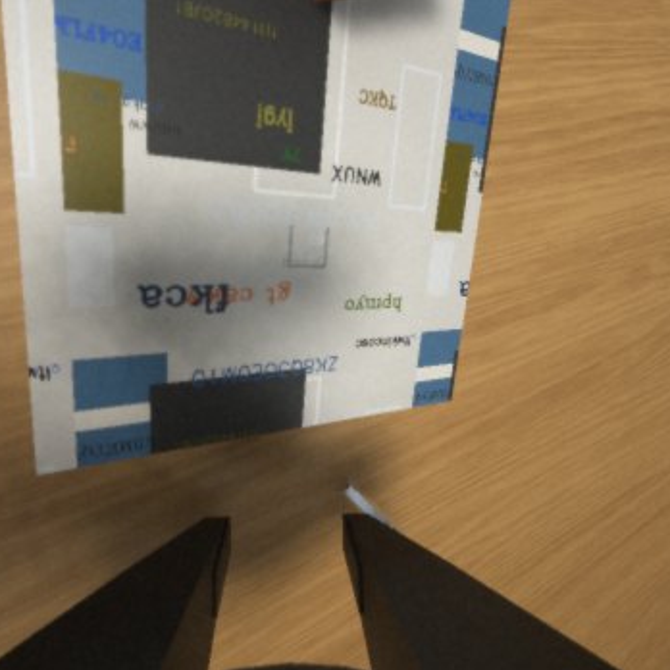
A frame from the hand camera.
Q1. For alignment with the book seen at (239, 185), would you move the gripper left or right?
[A] left [B] right
A1. [A] left

Q2. How much space is there between your fingertips and the driver bit seen at (364, 503)?
[A] 73 mm [B] 149 mm [C] 36 mm
A2. [C] 36 mm

Q3. Going 20 mm along the direction the fingers point: short of the point at (432, 505) still?
[A] No [B] Yes
A3. [B] Yes

